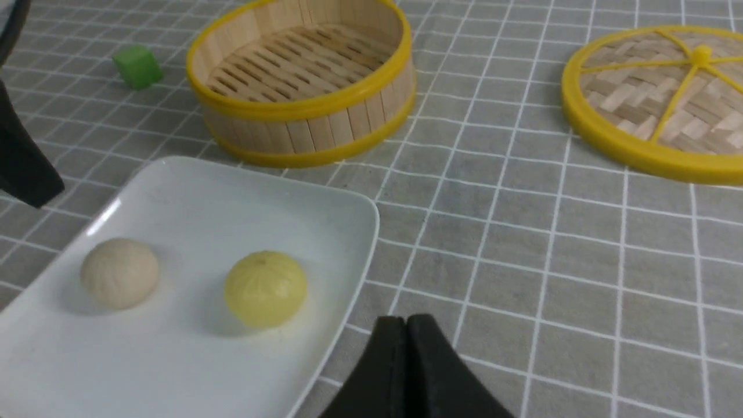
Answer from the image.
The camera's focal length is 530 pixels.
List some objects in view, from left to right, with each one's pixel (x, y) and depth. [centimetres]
- beige round food: [118, 273], 37.9 cm
- green block: [137, 66], 59.7 cm
- white tray: [180, 353], 36.2 cm
- yellow round food: [264, 289], 34.4 cm
- bamboo steamer basket: [275, 83], 54.3 cm
- bamboo steamer basket: [667, 102], 45.1 cm

